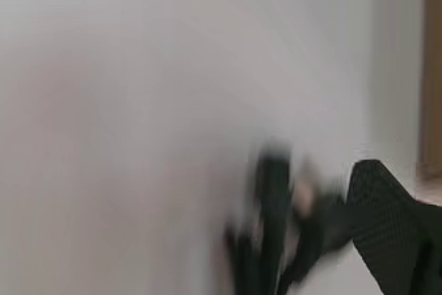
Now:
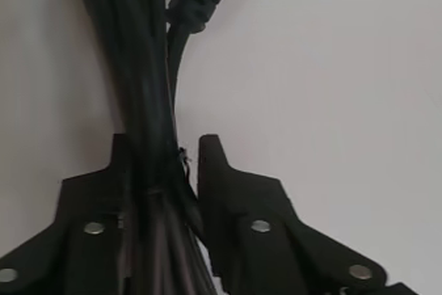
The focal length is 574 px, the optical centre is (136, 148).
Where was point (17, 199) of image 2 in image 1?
out of view
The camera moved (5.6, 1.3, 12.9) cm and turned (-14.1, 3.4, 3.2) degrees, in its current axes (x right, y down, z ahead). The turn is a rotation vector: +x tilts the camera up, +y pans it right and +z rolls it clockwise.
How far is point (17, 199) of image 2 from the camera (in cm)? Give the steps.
Match in image 1: out of view, so can't triangulate
Estimated depth ≈ 16.2 cm
